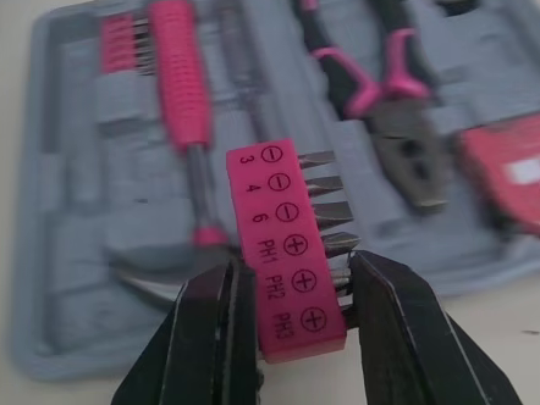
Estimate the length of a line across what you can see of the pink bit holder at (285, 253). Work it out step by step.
Physical span ≈ 4.9 cm
Opposite edges: (263, 142), (306, 356)
Apparent span = √((306 - 263)² + (356 - 142)²) = 218 px
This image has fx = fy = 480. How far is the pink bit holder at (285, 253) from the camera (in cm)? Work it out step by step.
Distance = focal length × physical span / apparent span = 480 × 4.9 / 218 = 10.8 cm
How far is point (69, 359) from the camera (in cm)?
16.3
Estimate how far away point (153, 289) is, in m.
0.173
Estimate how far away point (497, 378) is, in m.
0.062
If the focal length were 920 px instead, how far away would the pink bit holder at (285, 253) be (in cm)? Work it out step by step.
Distance = focal length × physical span / apparent span = 920 × 4.9 / 218 = 20.7 cm
